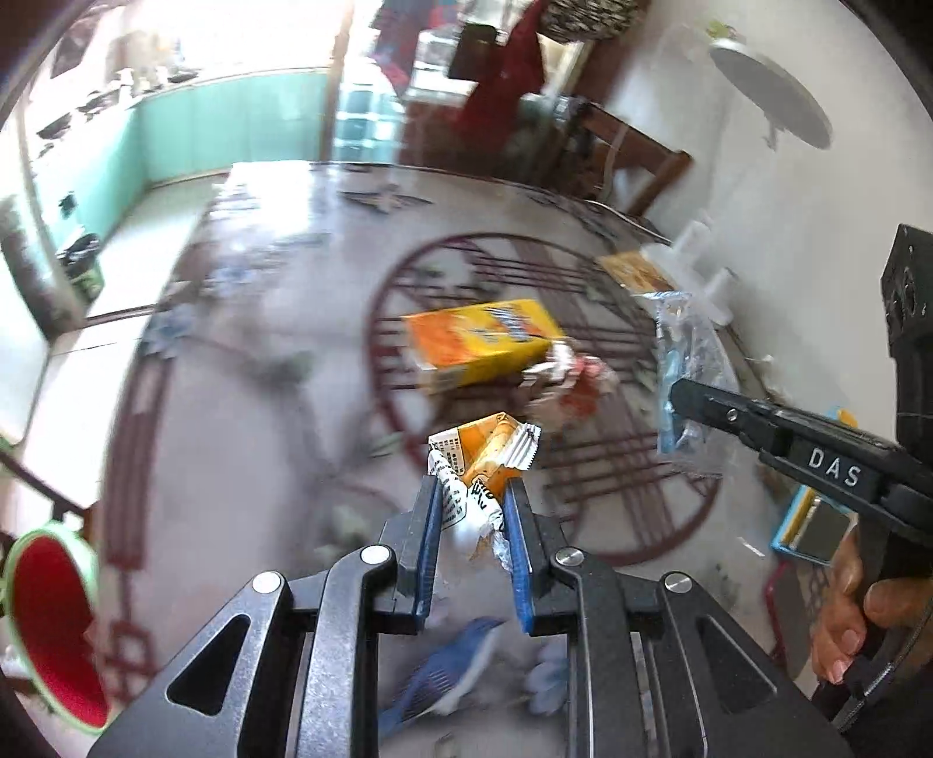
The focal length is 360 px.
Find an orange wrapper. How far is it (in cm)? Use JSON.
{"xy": [487, 461], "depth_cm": 12.3}
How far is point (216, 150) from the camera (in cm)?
152.6
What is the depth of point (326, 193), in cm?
41.9
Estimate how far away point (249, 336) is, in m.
0.268
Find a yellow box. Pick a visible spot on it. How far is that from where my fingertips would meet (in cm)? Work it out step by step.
Where the fingertips would meet: at (466, 488), depth: about 13.1 cm
Yellow box: at (484, 344), depth: about 28.1 cm
Ahead = object depth - fingertip depth = 28.1 - 13.1 = 15.0 cm
Right of the fingertips: about 1.3 cm
Down from the fingertips: about -7.3 cm
Straight-line distance = sqrt(ahead^2 + right^2 + down^2) = sqrt(15.0^2 + 1.3^2 + (-7.3)^2) = 16.7 cm
